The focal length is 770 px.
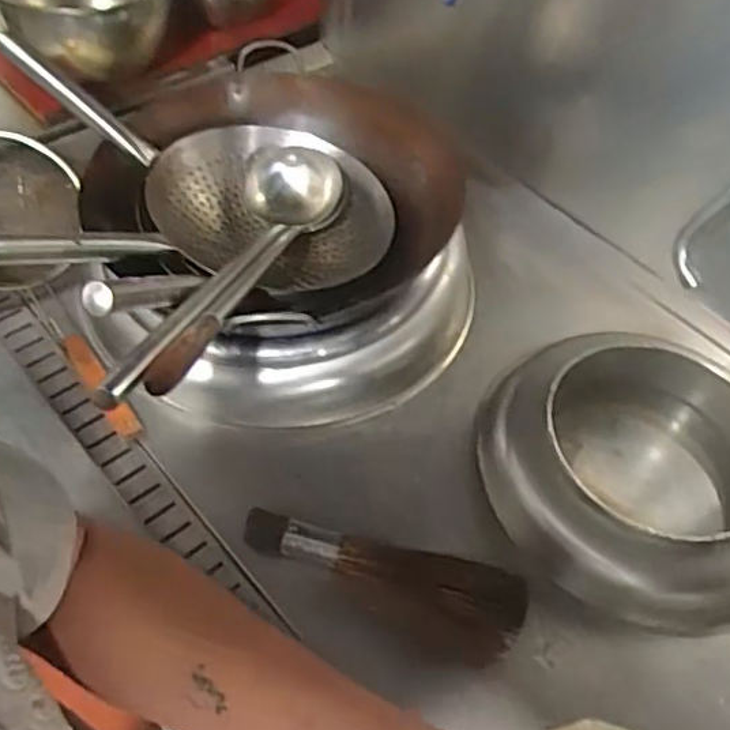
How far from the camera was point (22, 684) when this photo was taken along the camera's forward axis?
303mm

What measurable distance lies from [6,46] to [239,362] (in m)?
0.511

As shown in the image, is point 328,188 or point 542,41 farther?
point 542,41

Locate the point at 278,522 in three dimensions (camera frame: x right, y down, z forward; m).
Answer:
(-0.093, 0.168, 0.817)

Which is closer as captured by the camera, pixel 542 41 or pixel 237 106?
pixel 237 106

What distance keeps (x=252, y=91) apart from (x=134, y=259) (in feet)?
1.209

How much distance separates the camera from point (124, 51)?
4.169 ft

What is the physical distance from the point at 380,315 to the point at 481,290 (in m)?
0.257

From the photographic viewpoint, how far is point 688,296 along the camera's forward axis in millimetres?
1130

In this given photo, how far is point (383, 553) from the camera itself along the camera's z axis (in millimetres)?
795

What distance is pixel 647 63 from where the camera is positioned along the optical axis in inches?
45.23

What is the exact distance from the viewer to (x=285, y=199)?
3.559 feet

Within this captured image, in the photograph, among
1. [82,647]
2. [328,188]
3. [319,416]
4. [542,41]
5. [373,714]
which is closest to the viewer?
[373,714]

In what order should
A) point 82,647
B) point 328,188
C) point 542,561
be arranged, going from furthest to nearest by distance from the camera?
1. point 328,188
2. point 542,561
3. point 82,647

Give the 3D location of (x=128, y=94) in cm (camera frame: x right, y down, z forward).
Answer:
(-38.0, -43.5, 122.0)

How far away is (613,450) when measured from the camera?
0.991m

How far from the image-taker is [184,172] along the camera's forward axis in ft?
3.446

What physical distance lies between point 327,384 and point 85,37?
0.696 meters

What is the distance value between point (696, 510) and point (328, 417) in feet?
2.026

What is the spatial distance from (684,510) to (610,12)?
0.755 metres

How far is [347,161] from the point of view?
3.552 ft

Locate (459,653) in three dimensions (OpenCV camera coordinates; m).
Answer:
(0.096, 0.295, 0.790)
